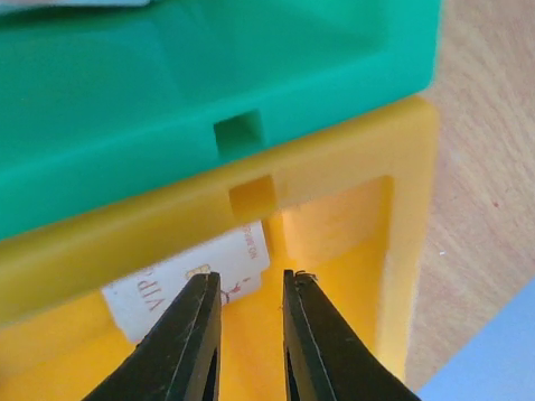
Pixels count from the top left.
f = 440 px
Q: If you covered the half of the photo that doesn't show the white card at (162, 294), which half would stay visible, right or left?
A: left
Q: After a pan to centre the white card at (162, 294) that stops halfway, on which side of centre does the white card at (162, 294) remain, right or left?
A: left
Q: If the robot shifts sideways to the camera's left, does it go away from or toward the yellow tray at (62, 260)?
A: toward
